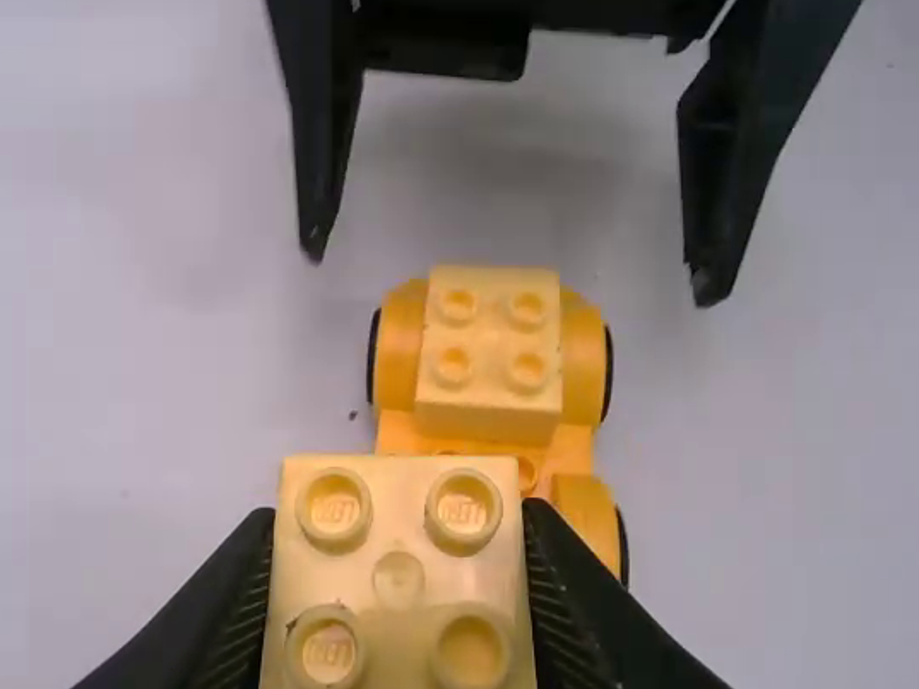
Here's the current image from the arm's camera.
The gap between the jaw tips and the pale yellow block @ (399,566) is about 0.5 inches.
